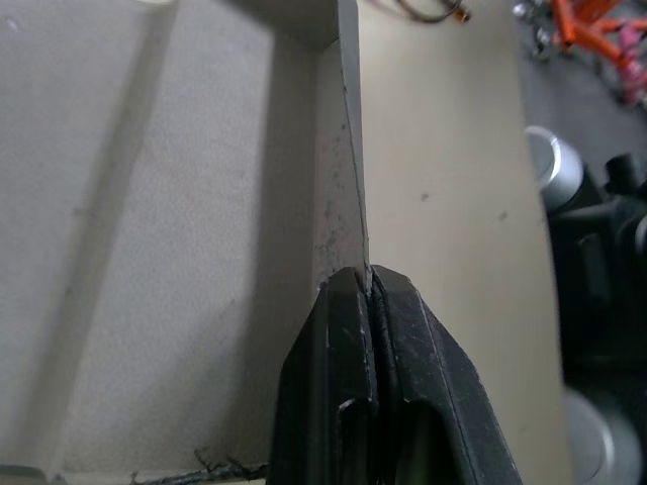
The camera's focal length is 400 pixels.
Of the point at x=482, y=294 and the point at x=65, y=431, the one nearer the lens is the point at x=65, y=431.
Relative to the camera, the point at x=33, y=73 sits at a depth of 12 cm.
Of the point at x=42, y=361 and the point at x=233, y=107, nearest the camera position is the point at x=42, y=361.
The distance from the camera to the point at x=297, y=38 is 16 cm.
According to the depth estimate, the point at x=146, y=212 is 11 cm from the camera.
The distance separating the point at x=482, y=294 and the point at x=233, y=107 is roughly 12 cm.
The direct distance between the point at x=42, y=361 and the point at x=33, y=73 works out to 9 cm.
